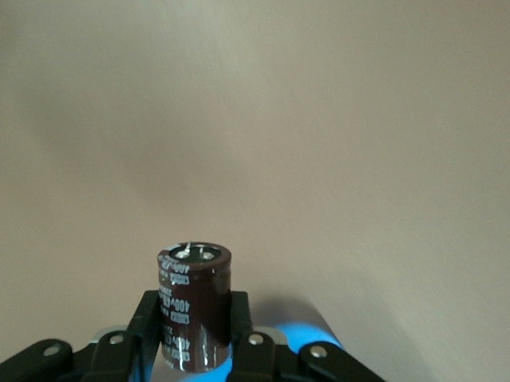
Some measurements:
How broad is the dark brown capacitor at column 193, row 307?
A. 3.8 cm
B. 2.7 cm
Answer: B
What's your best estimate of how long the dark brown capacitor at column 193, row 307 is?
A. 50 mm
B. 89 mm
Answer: A
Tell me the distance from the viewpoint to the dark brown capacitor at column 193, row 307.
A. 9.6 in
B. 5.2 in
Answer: B
